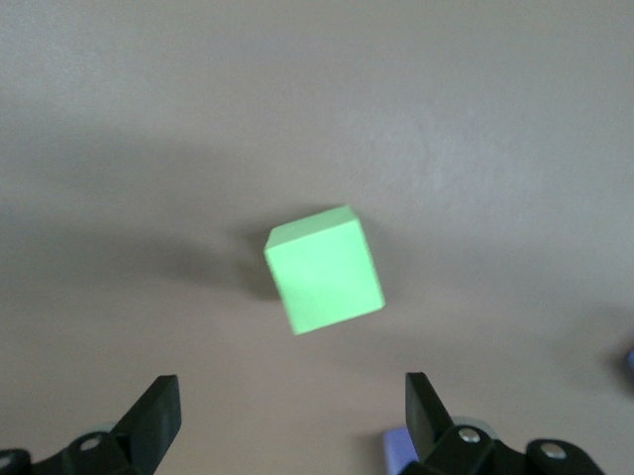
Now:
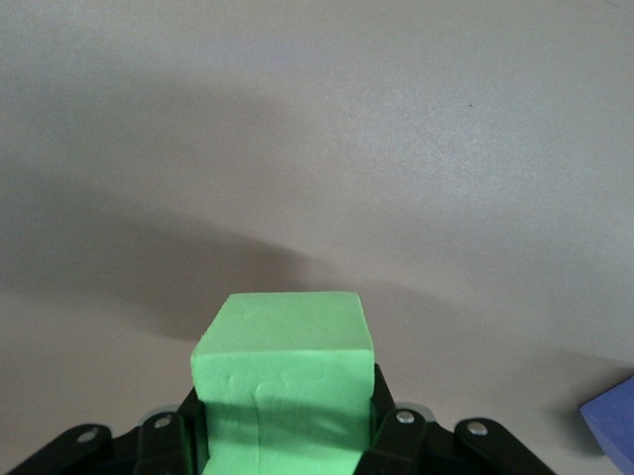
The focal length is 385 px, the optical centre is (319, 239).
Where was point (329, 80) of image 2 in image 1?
[421, 106]
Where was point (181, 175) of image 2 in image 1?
[314, 181]
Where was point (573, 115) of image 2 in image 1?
[600, 120]
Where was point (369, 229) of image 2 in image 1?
[453, 215]
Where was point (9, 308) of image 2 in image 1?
[178, 293]
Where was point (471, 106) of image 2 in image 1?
[524, 118]
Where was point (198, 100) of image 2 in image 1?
[328, 125]
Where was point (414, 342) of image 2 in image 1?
[490, 306]
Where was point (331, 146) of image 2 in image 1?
[423, 154]
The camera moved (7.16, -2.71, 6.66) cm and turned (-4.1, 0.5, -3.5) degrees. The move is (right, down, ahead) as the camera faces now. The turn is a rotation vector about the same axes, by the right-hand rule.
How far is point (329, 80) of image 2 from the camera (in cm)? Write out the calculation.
Match in image 1: (421, 106)
Lens distortion: small
Without the rotation = (421, 106) rotated by (4.1, -0.5, 3.5) degrees = (429, 81)
Disparity in x = 429 − 329 = 100 px
Pixels from centre = 429 − 319 = 110 px
Depth = (focal length × move right − pixels from centre × move ahead) ÷ disparity = (385 × 7.16 − 110 × 6.66) ÷ 100 = (2756.6 − 732.6) ÷ 100 = 2024 ÷ 100 = 20.2 cm
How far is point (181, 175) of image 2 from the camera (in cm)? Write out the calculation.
Match in image 1: (314, 181)
Lens distortion: small
Without the rotation = (314, 181) rotated by (4.1, -0.5, 3.5) degrees = (315, 152)
Disparity in x = 315 − 181 = 134 px
Pixels from centre = 315 − 319 = -4 px
Depth = (focal length × move right − pixels from centre × move ahead) ÷ disparity = (385 × 7.16 − (-4) × 6.66) ÷ 134 = (2756.6 − (-26.64)) ÷ 134 = 2783.24 ÷ 134 = 20.8 cm
